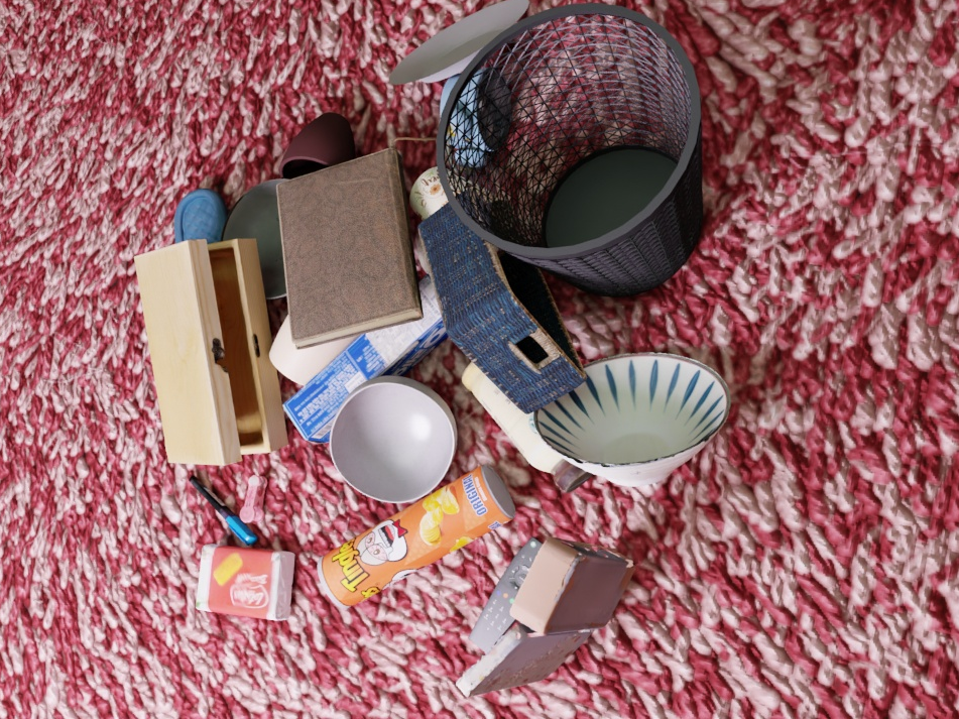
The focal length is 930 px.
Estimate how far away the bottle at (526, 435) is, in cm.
94.0
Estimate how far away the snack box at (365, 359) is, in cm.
103.1
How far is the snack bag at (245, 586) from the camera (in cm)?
106.4
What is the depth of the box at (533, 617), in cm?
81.6
